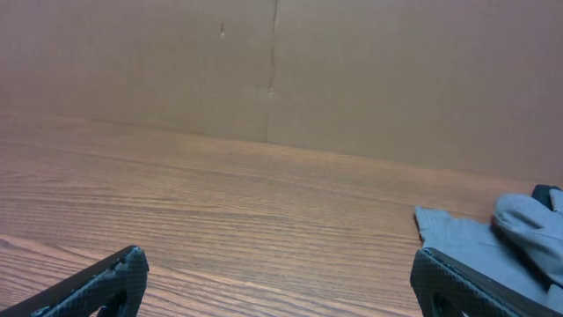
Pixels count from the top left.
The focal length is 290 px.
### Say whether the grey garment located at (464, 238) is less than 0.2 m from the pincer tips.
no

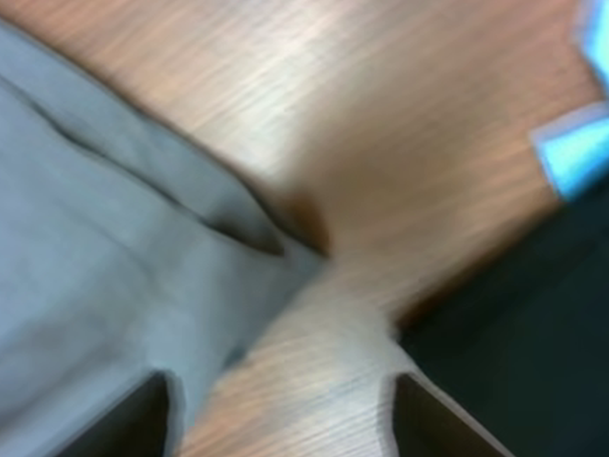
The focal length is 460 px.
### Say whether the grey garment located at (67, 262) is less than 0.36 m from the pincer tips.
yes

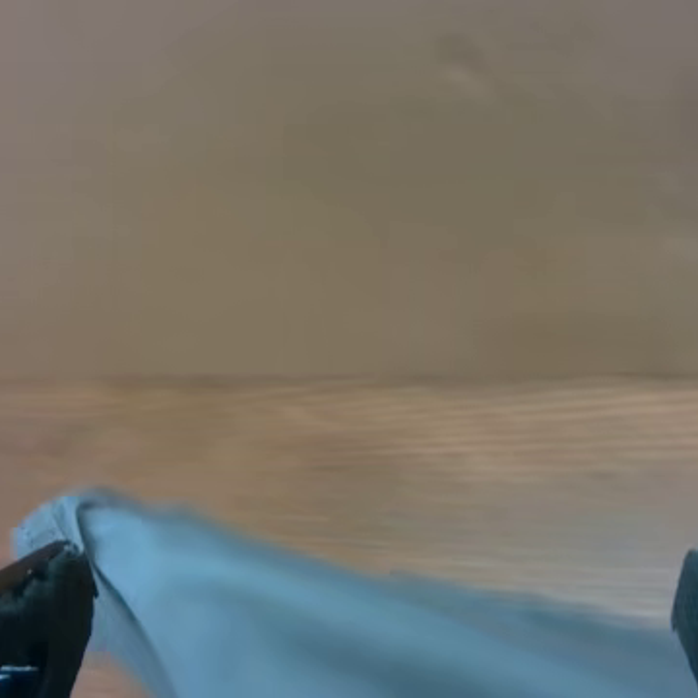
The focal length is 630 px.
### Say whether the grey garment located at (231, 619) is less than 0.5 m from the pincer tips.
yes

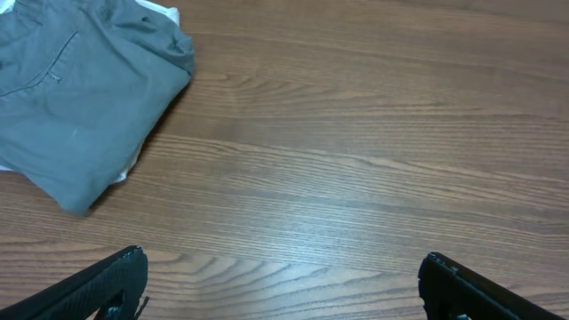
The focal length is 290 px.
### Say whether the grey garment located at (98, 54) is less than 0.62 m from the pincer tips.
yes

